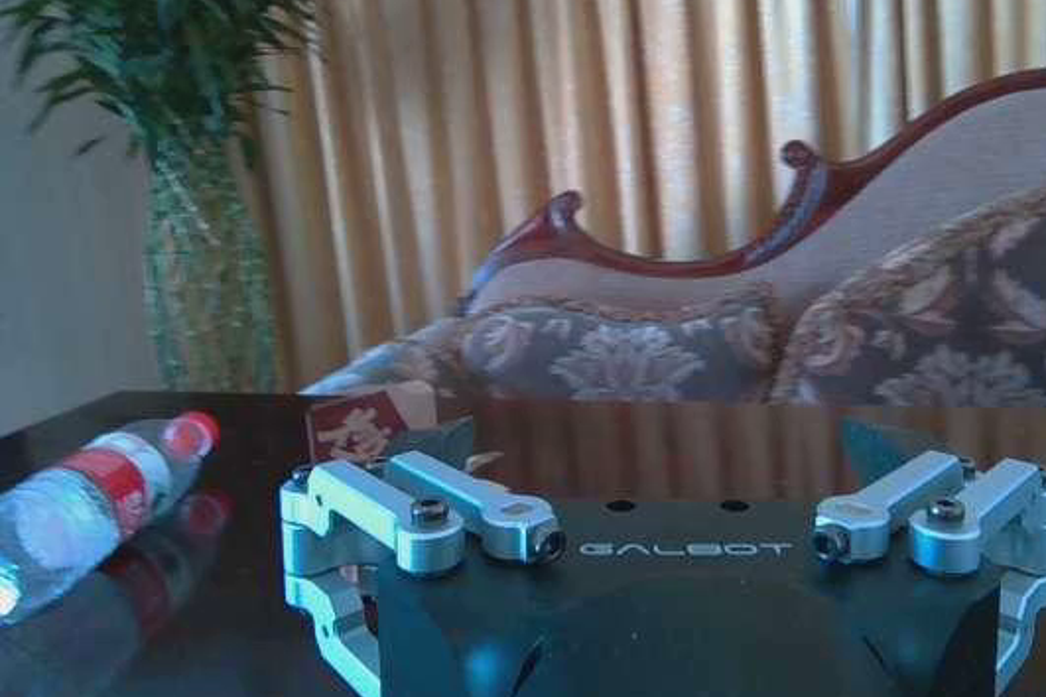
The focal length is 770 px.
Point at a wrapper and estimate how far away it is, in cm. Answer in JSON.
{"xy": [379, 420], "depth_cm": 43.4}
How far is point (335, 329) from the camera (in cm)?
277.3
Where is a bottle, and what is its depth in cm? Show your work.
Pixel: (89, 512)
Opposite edges: (63, 459), (121, 544)
Size in the image = √((121 - 63)² + (544 - 459)²) = 103 px
Actual size ≈ 6.1 cm
Depth = focal length · actual size / size in the image = 770 · 6.1 / 103 = 45.6 cm
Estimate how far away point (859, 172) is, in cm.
171.7
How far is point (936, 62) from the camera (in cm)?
212.9
